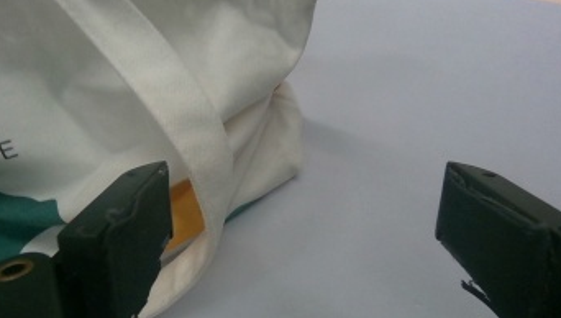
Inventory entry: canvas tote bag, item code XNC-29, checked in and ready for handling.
[request] Quick check: how far is the surface at 486,220 from the cream strap near 173,105, in inches?
[reply] 4.3 inches
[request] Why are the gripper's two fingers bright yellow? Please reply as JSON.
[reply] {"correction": "The gripper's fingers are not bright yellow; they are dark, close to black."}
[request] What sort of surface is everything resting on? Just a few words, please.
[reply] A plain, pale, smooth surface
[request] Quick sanity check: the surface at 184,307 more than 4 inches out from the camera? Yes or no?
[reply] Yes
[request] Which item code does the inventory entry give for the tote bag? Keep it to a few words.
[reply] Item code XNC-29
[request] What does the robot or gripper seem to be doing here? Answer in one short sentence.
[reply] It seems to be reaching toward a cloth bag, perhaps to handle it.
